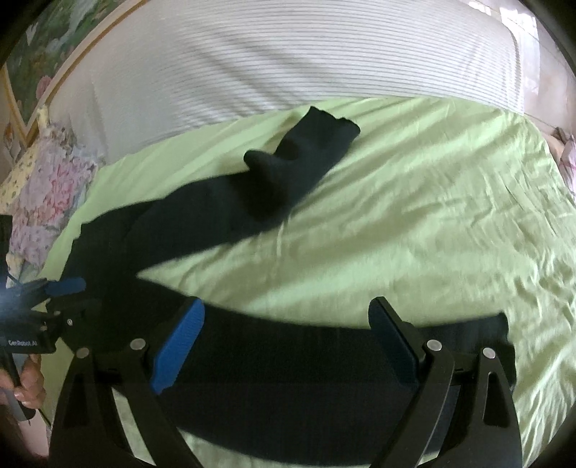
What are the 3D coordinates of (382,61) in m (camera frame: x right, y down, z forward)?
(0.178, -0.331, 0.285)

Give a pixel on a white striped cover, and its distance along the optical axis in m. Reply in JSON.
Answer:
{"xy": [288, 65], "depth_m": 0.319}

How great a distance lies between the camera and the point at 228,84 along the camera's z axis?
362 mm

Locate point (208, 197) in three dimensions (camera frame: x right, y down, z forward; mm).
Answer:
(-113, -60, 302)

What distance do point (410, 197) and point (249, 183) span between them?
0.718 ft

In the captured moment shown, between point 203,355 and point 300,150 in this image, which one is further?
point 300,150

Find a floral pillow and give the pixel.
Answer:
(46, 187)

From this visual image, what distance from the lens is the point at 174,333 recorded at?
0.076 m

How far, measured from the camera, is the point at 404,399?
108 mm

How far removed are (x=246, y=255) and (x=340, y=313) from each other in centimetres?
11.8

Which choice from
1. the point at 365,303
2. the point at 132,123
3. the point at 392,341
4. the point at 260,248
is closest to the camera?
the point at 392,341

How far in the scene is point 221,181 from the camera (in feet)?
1.067

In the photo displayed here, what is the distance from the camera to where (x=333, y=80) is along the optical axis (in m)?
0.343

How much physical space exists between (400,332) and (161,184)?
1.484 feet

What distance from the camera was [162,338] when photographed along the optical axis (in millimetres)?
71

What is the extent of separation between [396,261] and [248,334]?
0.147m

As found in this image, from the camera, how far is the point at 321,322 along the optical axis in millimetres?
173

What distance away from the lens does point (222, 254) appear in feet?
0.820

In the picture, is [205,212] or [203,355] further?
[205,212]
